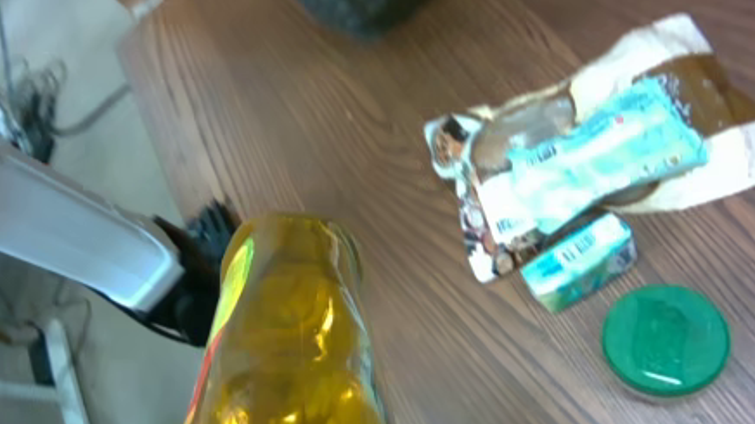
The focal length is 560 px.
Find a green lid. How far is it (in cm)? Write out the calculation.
Position in the image: (664, 338)
Edge pixels: (625, 381), (706, 300)
Size in pixels = √((706 − 625)² + (381 − 300)²) = 115 px
Real size ≈ 6.5 cm
Depth = focal length × real size / size in pixels = 560 × 6.5 / 115 = 31.7 cm
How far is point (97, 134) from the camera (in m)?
2.188
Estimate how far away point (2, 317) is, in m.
2.168
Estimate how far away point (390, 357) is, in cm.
50.1
